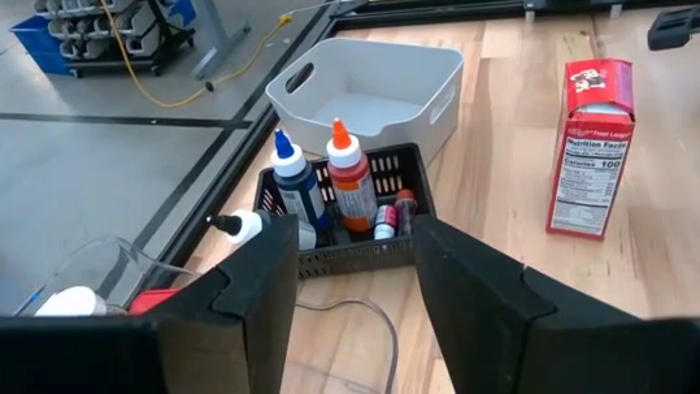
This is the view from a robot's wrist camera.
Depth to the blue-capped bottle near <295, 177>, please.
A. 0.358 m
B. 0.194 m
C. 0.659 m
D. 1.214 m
A.
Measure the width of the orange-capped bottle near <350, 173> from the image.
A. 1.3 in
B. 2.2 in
A.
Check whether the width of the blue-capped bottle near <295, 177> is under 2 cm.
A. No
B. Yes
A.
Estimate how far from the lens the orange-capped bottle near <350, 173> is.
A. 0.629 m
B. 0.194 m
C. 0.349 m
C.
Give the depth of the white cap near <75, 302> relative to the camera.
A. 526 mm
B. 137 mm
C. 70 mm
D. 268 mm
D.
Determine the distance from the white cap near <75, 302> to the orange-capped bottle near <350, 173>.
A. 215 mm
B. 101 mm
A.
